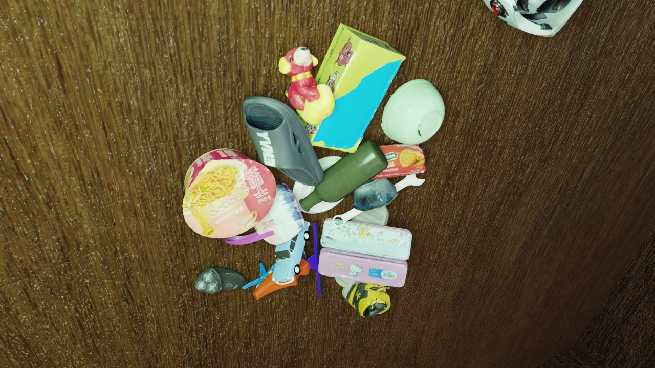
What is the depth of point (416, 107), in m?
0.994
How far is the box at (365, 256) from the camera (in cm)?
112.2
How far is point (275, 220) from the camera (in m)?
0.949
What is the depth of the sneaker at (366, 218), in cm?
120.0
